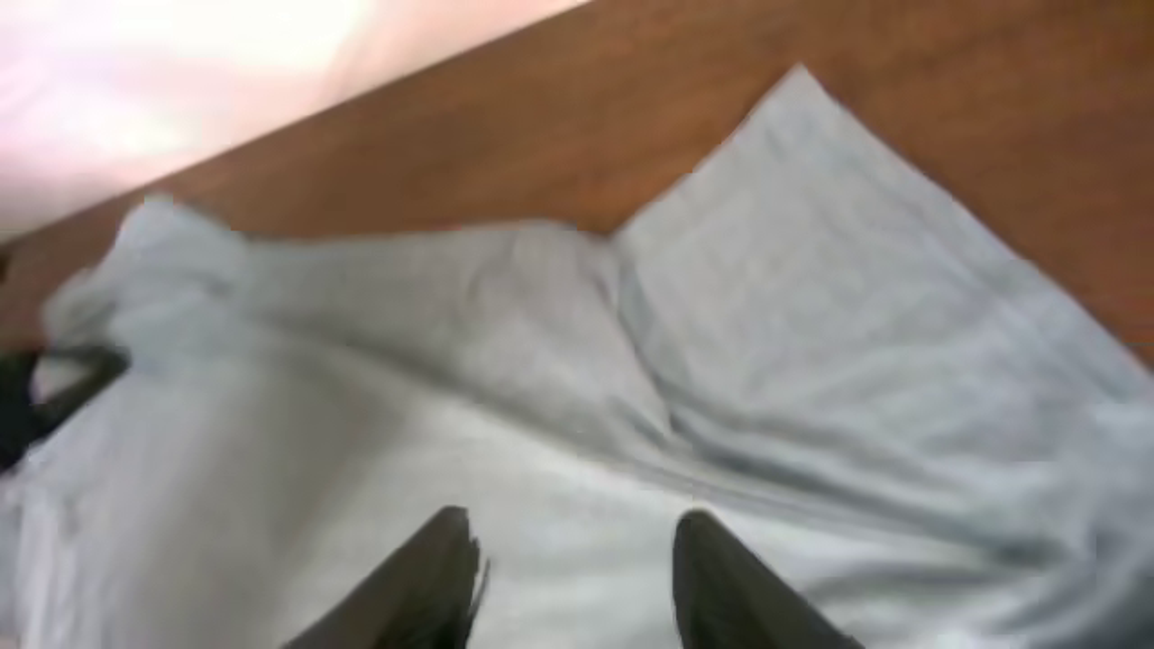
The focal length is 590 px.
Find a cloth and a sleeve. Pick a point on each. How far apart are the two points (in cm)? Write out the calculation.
Cloth: pixel (361, 433), depth ~ 32.3 cm
Sleeve: pixel (848, 235), depth ~ 25.2 cm
Difference in the image plane ~ 25.6 cm
Depth difference = 32.3 - 25.2 = 7.1 cm
Total distance = sqrt(difference in the image plane**2 + depth difference**2) = sqrt(25.6**2 + 7.1**2) = 26.6 cm
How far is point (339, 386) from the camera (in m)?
0.336
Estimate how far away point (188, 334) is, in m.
0.393
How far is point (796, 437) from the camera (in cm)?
24.2
